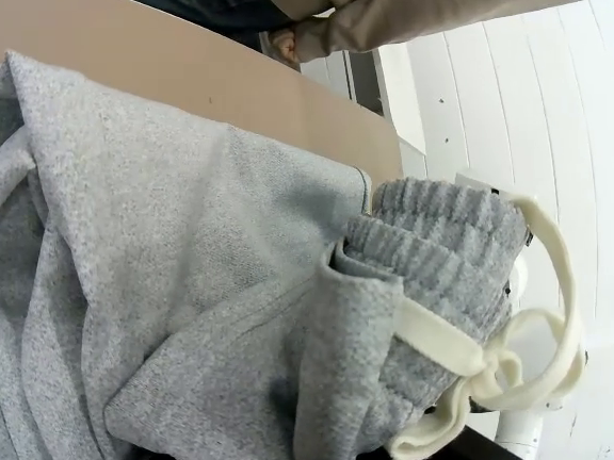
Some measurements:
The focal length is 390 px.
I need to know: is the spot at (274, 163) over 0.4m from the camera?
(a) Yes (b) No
(b)

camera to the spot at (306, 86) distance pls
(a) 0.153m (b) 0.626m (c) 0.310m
(c)

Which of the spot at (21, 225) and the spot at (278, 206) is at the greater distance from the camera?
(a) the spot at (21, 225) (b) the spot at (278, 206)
(b)

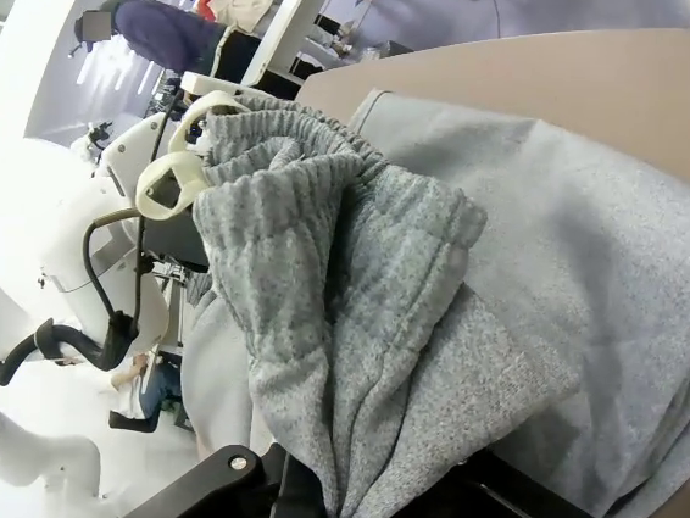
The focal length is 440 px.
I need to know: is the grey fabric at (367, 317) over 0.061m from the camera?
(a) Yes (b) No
(a)

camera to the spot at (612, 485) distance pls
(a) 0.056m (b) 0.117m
(b)

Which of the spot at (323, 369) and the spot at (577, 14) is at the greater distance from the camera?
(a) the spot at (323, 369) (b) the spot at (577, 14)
(b)

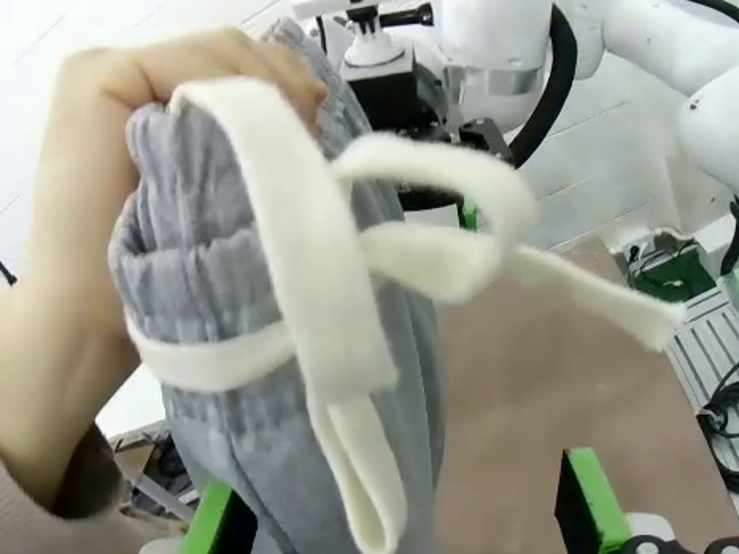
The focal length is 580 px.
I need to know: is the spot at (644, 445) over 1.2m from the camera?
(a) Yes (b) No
(b)

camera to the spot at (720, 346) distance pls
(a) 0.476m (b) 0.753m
(b)

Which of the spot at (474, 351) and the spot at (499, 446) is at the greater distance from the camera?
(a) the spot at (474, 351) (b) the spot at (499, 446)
(a)

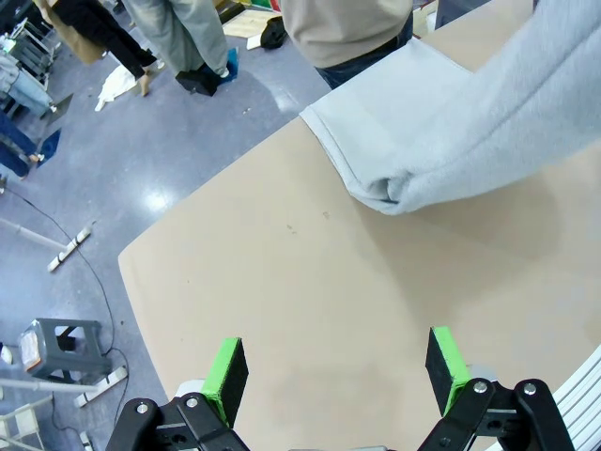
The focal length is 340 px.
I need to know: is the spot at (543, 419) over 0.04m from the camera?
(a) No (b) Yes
(b)

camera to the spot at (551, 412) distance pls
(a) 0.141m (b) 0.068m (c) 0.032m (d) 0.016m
(b)

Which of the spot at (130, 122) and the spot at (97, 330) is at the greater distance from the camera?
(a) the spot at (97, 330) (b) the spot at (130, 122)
(b)

